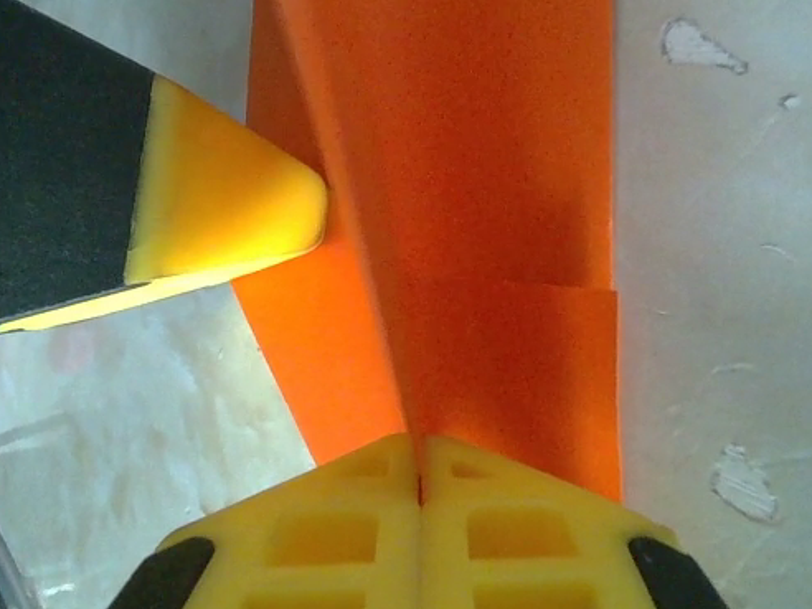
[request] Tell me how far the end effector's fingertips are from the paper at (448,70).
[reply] 0.065 metres.
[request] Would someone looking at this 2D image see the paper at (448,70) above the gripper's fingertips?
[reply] Yes.
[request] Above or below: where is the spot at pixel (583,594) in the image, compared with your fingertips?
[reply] Below.
